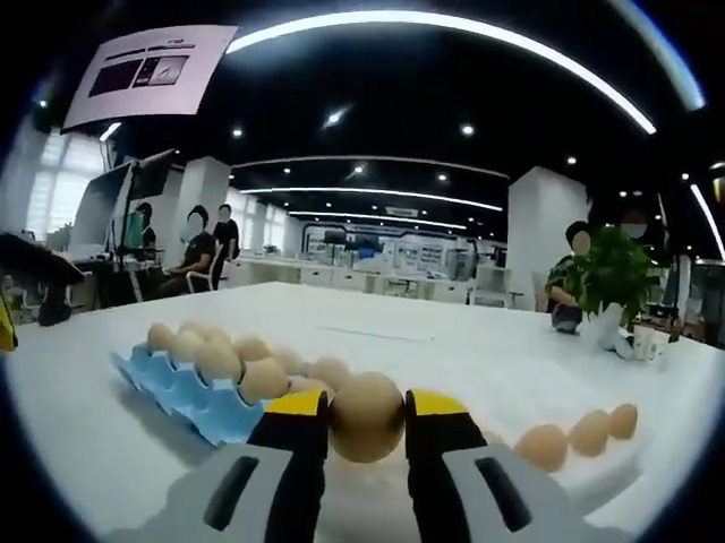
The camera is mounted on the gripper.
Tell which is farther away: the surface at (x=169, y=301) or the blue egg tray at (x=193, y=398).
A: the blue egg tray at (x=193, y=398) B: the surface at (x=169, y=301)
B
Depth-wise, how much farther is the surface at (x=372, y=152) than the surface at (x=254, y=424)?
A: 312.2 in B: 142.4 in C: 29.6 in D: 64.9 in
B
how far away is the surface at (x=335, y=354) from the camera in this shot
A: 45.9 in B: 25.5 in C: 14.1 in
C
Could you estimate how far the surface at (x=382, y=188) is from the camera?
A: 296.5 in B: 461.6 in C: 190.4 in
C
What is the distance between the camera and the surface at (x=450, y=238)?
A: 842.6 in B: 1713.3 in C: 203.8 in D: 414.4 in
C
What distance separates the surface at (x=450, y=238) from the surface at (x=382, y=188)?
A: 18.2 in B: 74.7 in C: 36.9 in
B
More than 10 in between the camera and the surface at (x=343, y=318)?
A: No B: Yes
B
